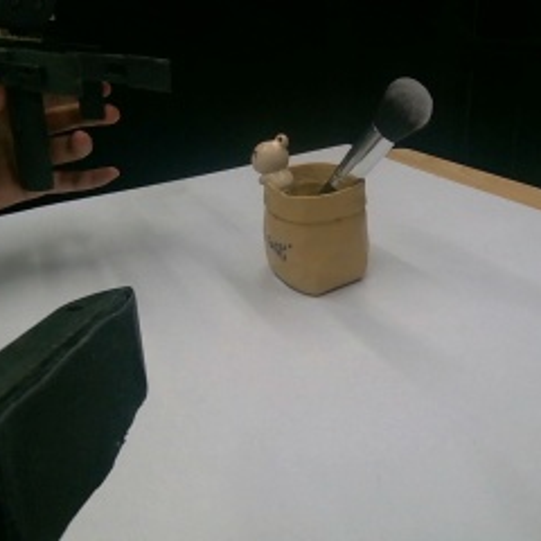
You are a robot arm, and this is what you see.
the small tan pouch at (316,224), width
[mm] 74
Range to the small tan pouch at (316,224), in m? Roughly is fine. 0.33
